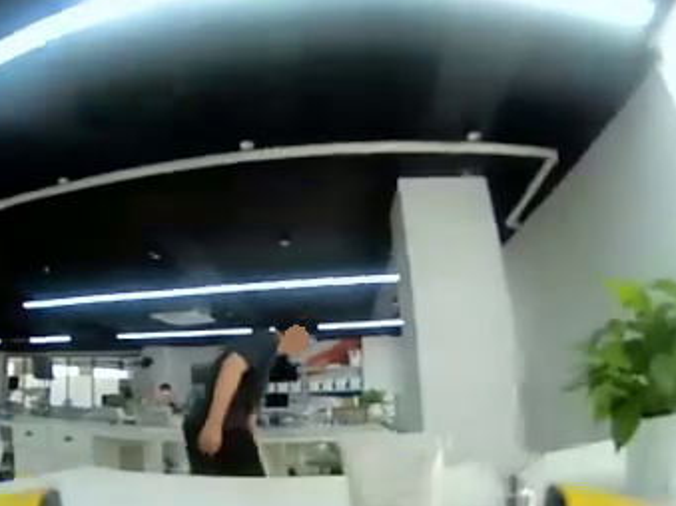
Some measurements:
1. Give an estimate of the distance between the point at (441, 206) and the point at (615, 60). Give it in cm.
175.2 cm.
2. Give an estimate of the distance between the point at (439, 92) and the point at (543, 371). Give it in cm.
231.6 cm.
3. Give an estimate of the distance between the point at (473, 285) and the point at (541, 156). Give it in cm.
113.4 cm.
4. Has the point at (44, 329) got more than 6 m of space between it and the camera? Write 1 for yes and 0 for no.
0
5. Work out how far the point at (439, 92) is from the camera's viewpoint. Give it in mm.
2422 mm.
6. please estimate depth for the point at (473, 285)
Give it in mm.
2959 mm.
